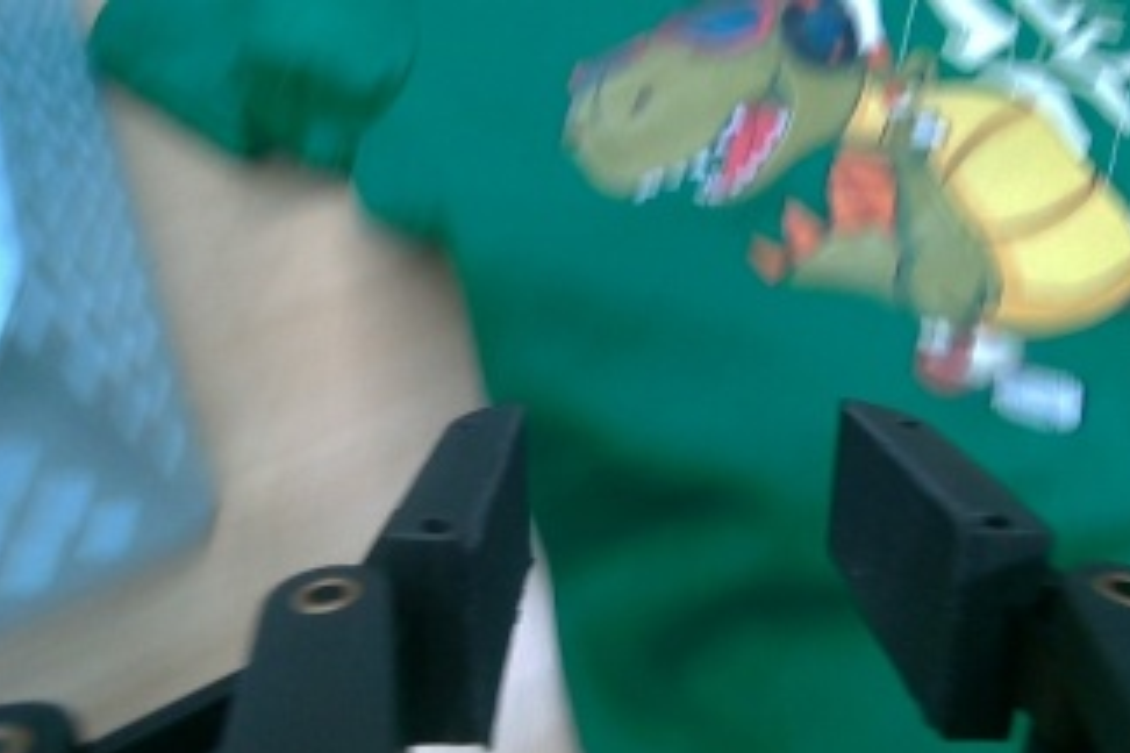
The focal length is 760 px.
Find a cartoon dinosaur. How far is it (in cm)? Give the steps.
Position in the image: (974, 231)
Edges: (640, 39), (1106, 314)
Size in the image = sqrt((1106 - 640)^2 + (314 - 39)^2) = 541 px
True size ≈ 16.4 cm
Distance from the camera = focal length * true size / size in the image = 760 * 16.4 / 541 = 23.0 cm
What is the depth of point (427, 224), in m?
0.212
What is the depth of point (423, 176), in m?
0.220
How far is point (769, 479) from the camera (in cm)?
17.7
